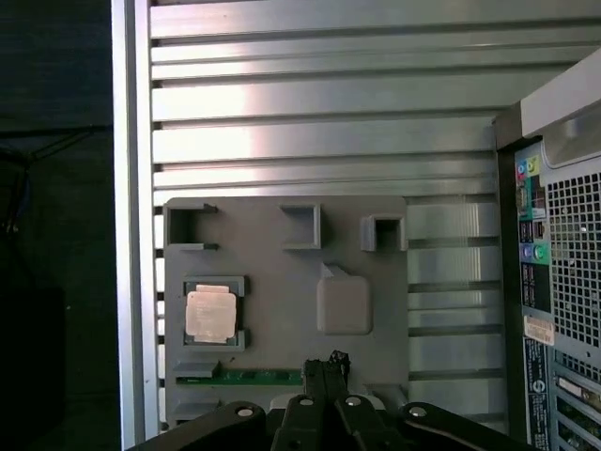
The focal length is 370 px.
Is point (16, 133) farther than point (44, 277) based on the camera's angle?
No

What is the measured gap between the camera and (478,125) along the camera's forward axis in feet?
1.11

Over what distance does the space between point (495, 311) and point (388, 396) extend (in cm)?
12.4

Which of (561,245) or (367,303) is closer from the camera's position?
(367,303)

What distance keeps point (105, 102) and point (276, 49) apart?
43.05 inches

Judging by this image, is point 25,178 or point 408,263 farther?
point 25,178

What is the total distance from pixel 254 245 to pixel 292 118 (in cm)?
12.2

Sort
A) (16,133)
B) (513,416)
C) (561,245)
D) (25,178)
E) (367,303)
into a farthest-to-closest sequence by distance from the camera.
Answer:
(25,178), (16,133), (513,416), (561,245), (367,303)

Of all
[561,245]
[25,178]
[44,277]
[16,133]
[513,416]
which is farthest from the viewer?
[44,277]

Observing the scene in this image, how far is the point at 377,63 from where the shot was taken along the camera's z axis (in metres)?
0.34

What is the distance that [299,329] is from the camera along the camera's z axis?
1.092ft

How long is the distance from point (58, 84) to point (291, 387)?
1357 millimetres

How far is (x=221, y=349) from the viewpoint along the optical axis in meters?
0.32

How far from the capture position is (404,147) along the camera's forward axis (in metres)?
0.34

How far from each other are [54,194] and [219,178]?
1136mm

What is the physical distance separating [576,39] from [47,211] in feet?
4.58

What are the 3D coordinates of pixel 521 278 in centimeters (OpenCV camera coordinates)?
(19.0, 4.1, 31.6)

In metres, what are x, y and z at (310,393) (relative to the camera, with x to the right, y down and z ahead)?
(0.004, 0.063, 0.144)

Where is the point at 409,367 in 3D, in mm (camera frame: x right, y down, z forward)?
(100, 124, 335)

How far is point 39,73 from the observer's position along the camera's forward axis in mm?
1227

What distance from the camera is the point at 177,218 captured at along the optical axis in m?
0.31

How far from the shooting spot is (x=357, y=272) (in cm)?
33.4

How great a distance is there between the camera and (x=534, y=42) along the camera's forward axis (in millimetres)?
337
